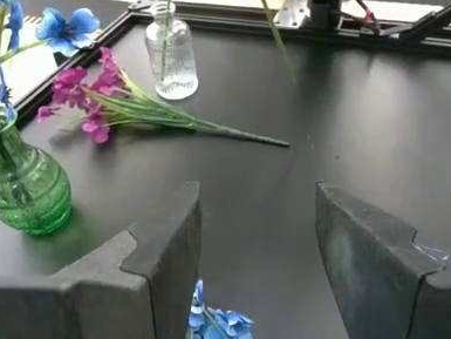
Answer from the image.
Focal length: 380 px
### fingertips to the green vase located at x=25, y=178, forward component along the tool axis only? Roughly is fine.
about 22 cm

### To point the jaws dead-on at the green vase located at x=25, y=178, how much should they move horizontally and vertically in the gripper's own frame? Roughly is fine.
left: 20 cm and down: 10 cm

